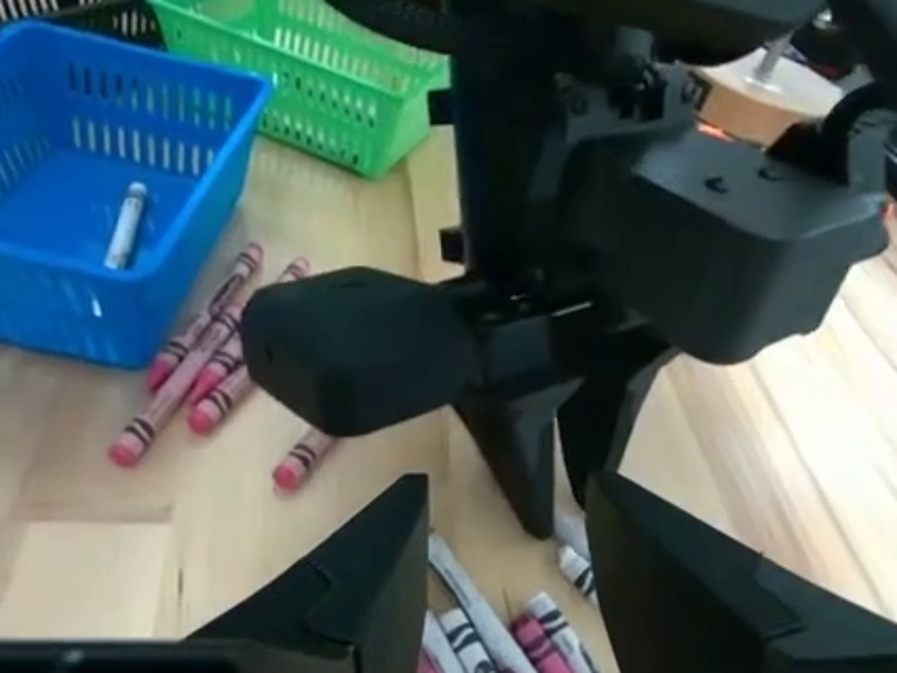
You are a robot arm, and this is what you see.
Operator: Say whether the arm needs to shift left or right to align with the blue tray at (15,188).
Robot: left
Operator: Is the gripper's aim off the crayons at (497,646) by no more than 5 centimetres?
Robot: No
Operator: Still short of the crayons at (497,646) after the jaws advance 8.5 centimetres straight ahead?
Robot: No
Operator: How far must you still advance to be level with the blue tray at (15,188)? I need it in cm. Leave out the unit.
Robot: 21.3
